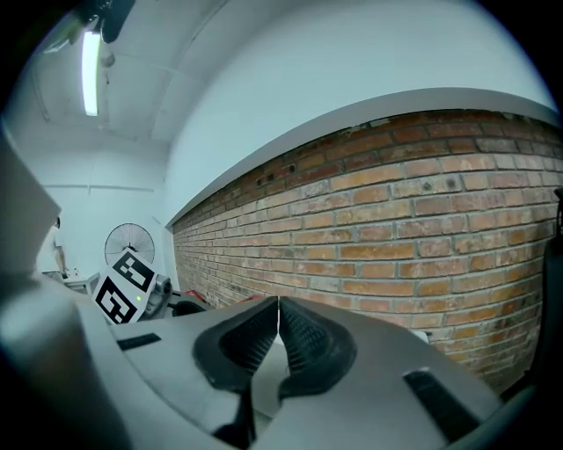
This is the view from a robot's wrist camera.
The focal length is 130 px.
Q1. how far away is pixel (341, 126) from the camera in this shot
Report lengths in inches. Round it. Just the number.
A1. 13

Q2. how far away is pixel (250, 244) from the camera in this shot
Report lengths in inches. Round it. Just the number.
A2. 26

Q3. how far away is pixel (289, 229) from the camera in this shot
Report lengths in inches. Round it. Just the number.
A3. 21

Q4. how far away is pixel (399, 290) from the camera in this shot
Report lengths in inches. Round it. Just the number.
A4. 12

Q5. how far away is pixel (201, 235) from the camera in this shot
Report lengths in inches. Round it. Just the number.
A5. 43

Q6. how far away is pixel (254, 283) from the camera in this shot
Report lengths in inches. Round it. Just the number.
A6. 26

